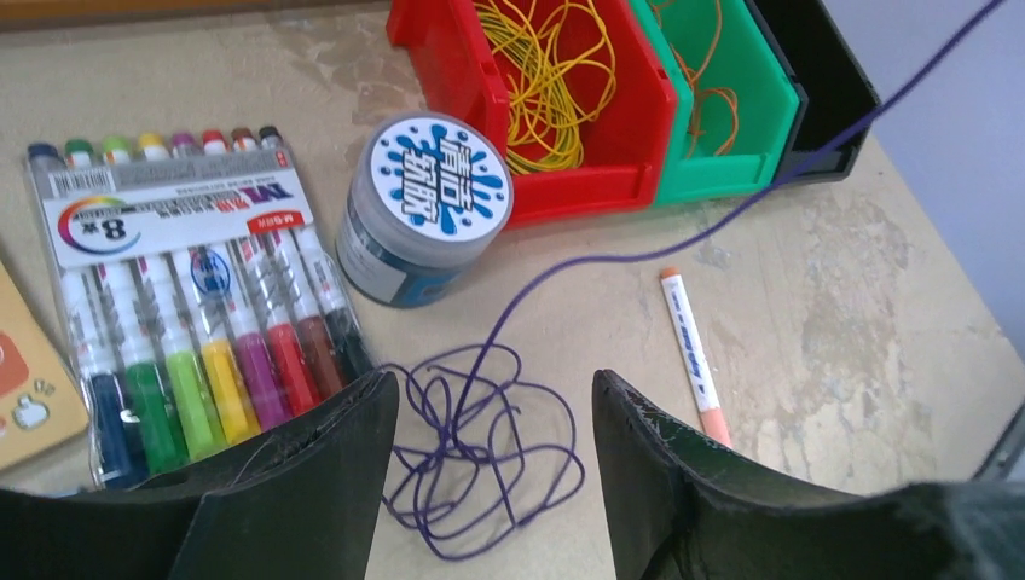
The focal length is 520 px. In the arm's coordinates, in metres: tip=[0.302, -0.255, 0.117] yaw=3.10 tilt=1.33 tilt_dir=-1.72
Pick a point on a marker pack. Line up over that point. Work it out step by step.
Marker pack: at (181, 302)
Where the gripper would land: (408, 447)
Offset right in the picture ≈ -0.099 m
Offset up in the picture ≈ 0.045 m
Picture right, in the arm's axes = (cos(yaw), sin(yaw)) = (cos(3.10), sin(3.10)) = (-0.999, 0.042)
Picture up, in the arm's axes = (-sin(yaw), cos(yaw)) = (-0.042, -0.999)
Move = offset right × picture right + offset up × picture up = -0.099 × (-0.999, 0.042) + 0.045 × (-0.042, -0.999) = (0.097, -0.049) m
New position = tip + move = (0.302, -0.255) + (0.097, -0.049) = (0.399, -0.304) m
Length of the move = √(0.097² + (-0.049)²) = 0.109 m
Already lined up (within 0.02 m)? 0.109 ≥ 0.02, so no
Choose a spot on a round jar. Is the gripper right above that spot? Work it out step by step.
Round jar: at (423, 206)
Where the gripper would land: (408, 447)
Offset right in the picture ≈ -0.019 m (measured parallel to the ground, though from here the point appears right of the landing spot)
Offset up in the picture ≈ 0.076 m
Picture right, in the arm's axes = (cos(yaw), sin(yaw)) = (cos(3.10), sin(3.10)) = (-0.999, 0.042)
Picture up, in the arm's axes = (-sin(yaw), cos(yaw)) = (-0.042, -0.999)
Move = offset right × picture right + offset up × picture up = -0.019 × (-0.999, 0.042) + 0.076 × (-0.042, -0.999) = (0.016, -0.077) m
New position = tip + move = (0.302, -0.255) + (0.016, -0.077) = (0.318, -0.332) m
Length of the move = √(0.016² + (-0.077)²) = 0.079 m
Lined up (within 0.02 m)? 0.079 ≥ 0.02, so no
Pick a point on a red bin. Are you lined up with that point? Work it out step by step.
Red bin: at (453, 73)
Where the gripper would land: (408, 447)
Offset right in the picture ≈ -0.007 m (measured parallel to the ground, though from here the point appears right of the landing spot)
Offset up in the picture ≈ 0.177 m
Picture right, in the arm's axes = (cos(yaw), sin(yaw)) = (cos(3.10), sin(3.10)) = (-0.999, 0.042)
Picture up, in the arm's axes = (-sin(yaw), cos(yaw)) = (-0.042, -0.999)
Move = offset right × picture right + offset up × picture up = -0.007 × (-0.999, 0.042) + 0.177 × (-0.042, -0.999) = (0.000, -0.177) m
New position = tip + move = (0.302, -0.255) + (0.000, -0.177) = (0.302, -0.432) m
Length of the move = √(0.000² + (-0.177)²) = 0.177 m
Lined up (within 0.02 m)? 0.177 ≥ 0.02, so no
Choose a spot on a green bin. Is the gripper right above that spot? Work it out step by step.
Green bin: at (725, 181)
Where the gripper would land: (408, 447)
Offset right in the picture ≈ 0.190 m
Offset up in the picture ≈ 0.184 m
Picture right, in the arm's axes = (cos(yaw), sin(yaw)) = (cos(3.10), sin(3.10)) = (-0.999, 0.042)
Picture up, in the arm's axes = (-sin(yaw), cos(yaw)) = (-0.042, -0.999)
Move = offset right × picture right + offset up × picture up = 0.190 × (-0.999, 0.042) + 0.184 × (-0.042, -0.999) = (-0.198, -0.176) m
New position = tip + move = (0.302, -0.255) + (-0.198, -0.176) = (0.104, -0.431) m
Length of the move = √((-0.198)² + (-0.176)²) = 0.265 m
Lined up (within 0.02 m)? 0.265 ≥ 0.02, so no
